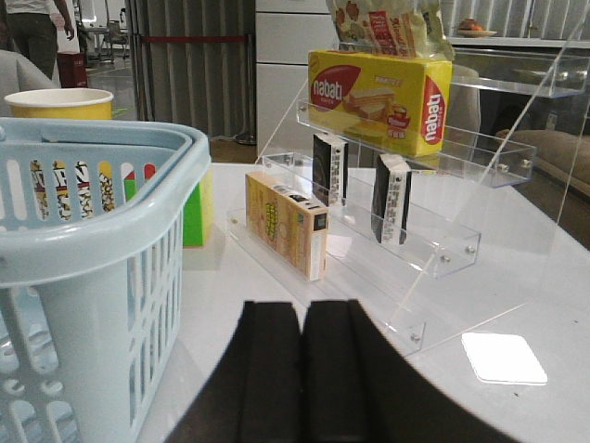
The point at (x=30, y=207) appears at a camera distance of 0.397 metres.
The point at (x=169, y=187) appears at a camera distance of 0.246 metres.
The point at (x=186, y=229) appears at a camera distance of 0.569 metres.
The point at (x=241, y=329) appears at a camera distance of 0.101 metres.
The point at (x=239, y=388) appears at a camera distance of 0.083 metres.
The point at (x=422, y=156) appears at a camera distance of 0.460 metres.
